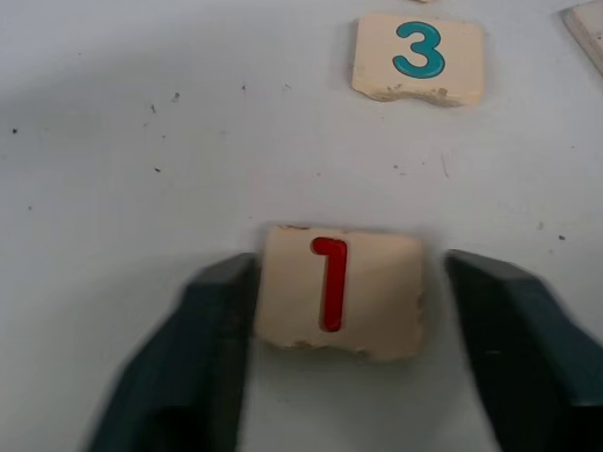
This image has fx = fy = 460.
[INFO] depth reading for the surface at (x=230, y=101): 124mm
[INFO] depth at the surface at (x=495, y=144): 123mm
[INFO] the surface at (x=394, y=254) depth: 106mm
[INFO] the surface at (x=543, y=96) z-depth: 129mm
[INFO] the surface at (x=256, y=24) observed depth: 134mm
